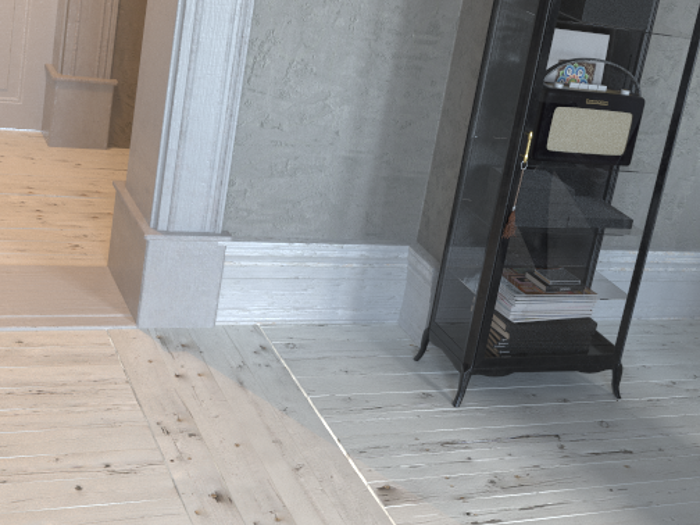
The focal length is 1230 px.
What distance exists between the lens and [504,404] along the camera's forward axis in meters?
3.76

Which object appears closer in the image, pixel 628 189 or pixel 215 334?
pixel 628 189

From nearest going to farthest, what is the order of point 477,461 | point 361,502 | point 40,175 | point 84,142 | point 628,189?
point 361,502, point 477,461, point 628,189, point 40,175, point 84,142

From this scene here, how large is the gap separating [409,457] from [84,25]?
109 inches

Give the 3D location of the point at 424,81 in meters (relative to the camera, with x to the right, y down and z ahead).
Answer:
(0.24, -0.58, 3.95)

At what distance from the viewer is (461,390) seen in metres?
3.69

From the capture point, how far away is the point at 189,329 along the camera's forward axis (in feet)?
12.9

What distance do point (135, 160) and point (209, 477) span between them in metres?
1.27

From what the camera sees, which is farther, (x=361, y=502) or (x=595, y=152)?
(x=595, y=152)

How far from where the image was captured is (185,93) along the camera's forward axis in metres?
3.68

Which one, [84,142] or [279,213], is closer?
[279,213]

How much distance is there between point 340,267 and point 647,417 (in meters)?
1.10

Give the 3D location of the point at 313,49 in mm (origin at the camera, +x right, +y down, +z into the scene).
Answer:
(-110, -649, 3777)

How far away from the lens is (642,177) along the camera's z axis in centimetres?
363

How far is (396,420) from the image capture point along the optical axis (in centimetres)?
357

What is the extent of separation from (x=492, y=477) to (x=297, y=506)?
570 mm

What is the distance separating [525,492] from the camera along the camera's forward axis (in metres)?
3.29

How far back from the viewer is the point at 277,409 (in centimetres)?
353

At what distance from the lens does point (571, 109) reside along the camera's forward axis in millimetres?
3445

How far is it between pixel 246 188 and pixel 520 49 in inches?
38.9

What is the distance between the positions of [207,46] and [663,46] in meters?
1.32

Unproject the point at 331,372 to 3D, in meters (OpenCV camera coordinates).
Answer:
(-0.05, 0.33, 3.79)

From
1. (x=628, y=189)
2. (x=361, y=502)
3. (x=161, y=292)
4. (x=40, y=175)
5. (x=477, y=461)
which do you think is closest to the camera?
(x=361, y=502)
